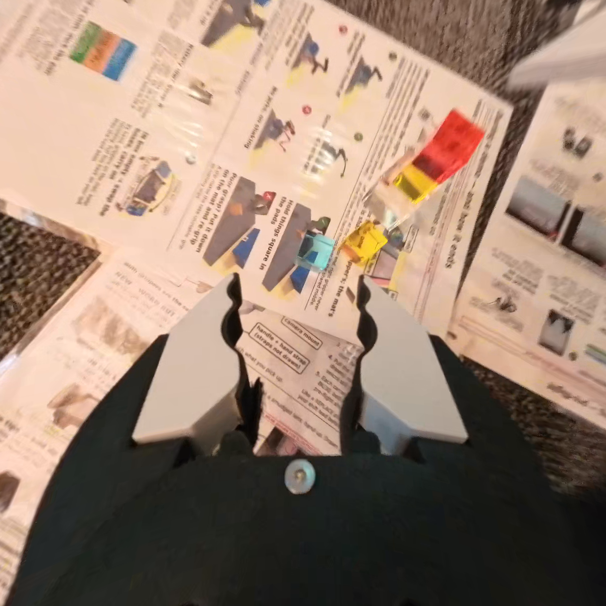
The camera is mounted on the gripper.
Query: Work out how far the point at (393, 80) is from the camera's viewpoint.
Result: Estimated at 23.9 cm.
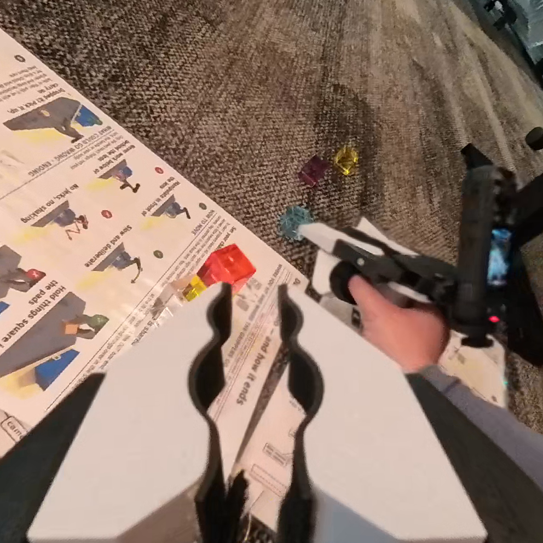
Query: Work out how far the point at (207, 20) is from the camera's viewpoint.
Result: Estimated at 68.7 cm.
